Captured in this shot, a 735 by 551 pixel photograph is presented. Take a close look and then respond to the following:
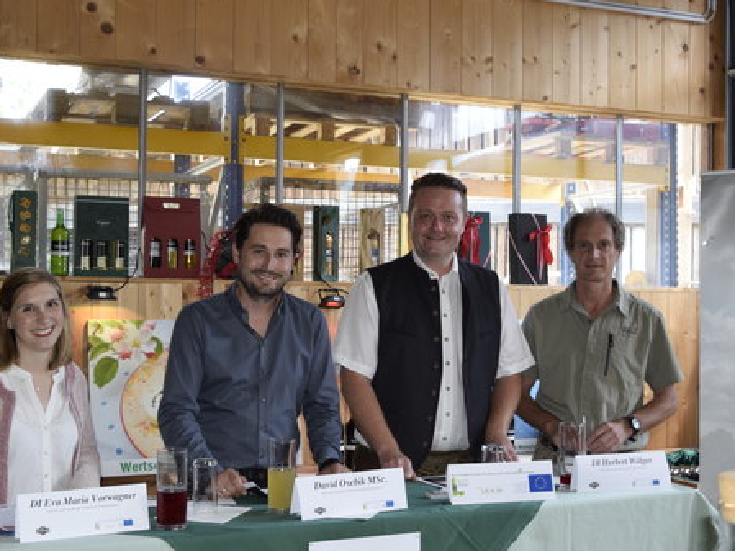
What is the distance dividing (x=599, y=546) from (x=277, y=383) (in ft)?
3.38

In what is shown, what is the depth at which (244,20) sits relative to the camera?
568cm

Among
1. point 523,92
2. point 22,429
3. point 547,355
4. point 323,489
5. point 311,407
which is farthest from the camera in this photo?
point 523,92

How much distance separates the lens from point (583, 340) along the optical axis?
346cm

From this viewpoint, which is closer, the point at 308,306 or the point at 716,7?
the point at 308,306

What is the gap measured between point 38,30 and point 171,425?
333cm

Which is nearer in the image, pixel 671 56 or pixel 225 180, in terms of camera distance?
pixel 225 180

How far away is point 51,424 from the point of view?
2557 millimetres

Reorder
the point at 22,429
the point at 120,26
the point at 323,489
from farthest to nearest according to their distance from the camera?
the point at 120,26 → the point at 22,429 → the point at 323,489

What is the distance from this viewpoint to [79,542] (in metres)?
1.86

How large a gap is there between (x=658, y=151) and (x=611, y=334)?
389 centimetres

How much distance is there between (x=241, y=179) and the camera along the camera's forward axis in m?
5.75

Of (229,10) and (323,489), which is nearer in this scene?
(323,489)

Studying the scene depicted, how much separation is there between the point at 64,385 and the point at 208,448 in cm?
44

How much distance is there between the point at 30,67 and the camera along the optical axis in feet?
17.3

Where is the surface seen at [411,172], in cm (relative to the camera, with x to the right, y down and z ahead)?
(28, -65, 618)

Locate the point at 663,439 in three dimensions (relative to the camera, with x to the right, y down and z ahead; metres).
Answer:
(2.04, 1.13, 6.76)

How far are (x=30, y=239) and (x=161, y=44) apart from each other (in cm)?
132

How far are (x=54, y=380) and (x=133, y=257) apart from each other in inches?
112

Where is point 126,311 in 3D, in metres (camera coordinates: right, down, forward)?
(-1.34, 0.20, 5.37)

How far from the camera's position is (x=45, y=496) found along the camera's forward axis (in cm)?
187

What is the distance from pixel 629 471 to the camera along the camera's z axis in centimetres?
247

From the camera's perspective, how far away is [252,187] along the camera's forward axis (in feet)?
18.9
